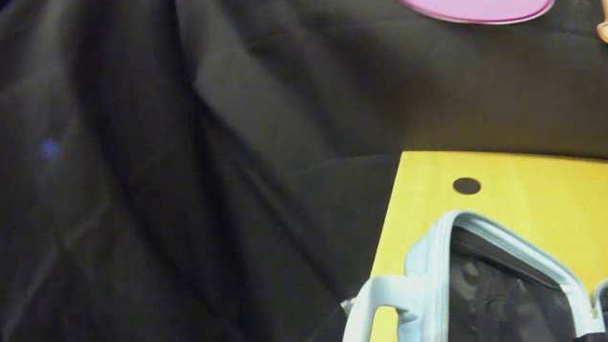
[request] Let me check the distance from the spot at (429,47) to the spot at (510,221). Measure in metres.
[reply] Around 0.355 m.
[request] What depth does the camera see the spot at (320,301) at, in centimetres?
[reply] About 76.3 cm.
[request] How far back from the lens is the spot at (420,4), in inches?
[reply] 16.2 in or so.
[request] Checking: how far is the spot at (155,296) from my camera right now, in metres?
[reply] The depth is 0.396 m.
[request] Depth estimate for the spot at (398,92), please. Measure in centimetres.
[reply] Around 54.8 cm.
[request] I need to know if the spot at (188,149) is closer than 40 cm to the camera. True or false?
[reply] False
